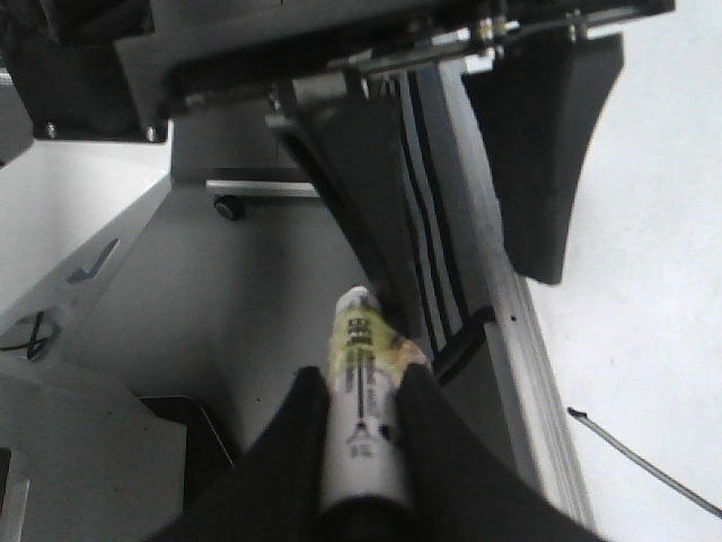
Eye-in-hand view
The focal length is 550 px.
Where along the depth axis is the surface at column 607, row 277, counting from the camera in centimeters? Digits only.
27.0
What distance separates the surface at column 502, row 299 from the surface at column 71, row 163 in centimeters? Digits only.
33.1
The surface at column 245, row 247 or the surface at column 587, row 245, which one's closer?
surface at column 587, row 245
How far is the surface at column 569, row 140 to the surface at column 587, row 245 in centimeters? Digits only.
12.2
